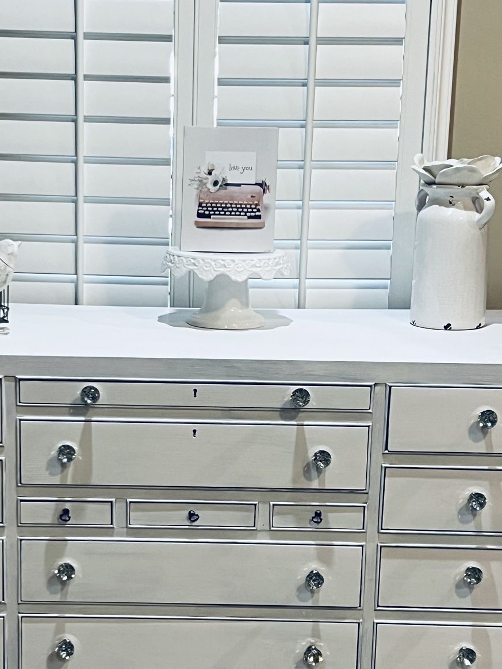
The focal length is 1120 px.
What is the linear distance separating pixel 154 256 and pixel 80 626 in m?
0.83

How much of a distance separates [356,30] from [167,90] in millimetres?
406

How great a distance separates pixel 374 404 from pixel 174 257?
1.67ft

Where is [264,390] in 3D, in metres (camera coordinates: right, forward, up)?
(0.02, 1.94, -0.10)

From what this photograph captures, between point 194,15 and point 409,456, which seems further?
point 194,15

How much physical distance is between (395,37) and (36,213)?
83cm

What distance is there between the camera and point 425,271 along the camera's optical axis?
222 centimetres

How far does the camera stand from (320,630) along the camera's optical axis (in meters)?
2.01

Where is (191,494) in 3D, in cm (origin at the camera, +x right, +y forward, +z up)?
(-11, 196, -28)

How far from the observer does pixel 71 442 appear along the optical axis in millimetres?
1939

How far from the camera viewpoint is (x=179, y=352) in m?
1.95

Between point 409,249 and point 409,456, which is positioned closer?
point 409,456

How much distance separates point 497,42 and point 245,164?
62 centimetres

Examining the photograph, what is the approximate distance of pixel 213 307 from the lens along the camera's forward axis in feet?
7.14

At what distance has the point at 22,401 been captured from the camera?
6.31 feet

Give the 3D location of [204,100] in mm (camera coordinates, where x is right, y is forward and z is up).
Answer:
(-98, 2365, 484)

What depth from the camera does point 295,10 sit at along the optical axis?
7.73ft

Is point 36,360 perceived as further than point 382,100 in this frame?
No

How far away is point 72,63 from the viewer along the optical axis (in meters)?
2.35

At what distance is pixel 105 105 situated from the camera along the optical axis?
236cm

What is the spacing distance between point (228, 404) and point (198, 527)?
9.1 inches
